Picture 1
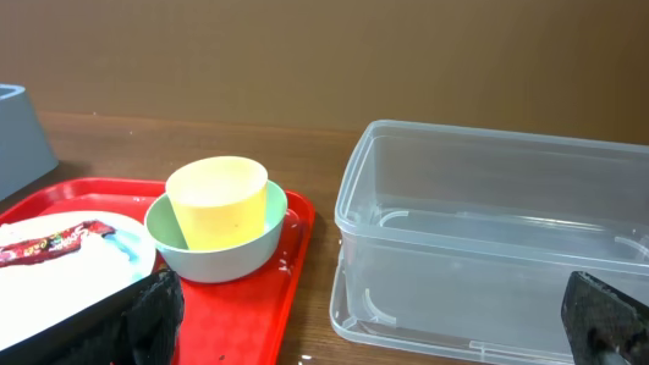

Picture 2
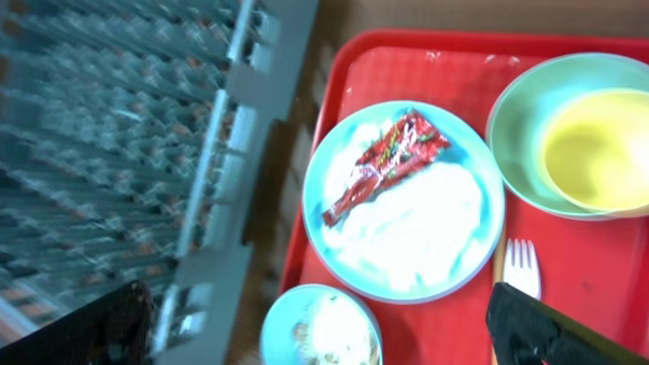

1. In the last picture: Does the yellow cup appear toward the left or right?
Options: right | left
right
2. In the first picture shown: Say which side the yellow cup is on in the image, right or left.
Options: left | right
left
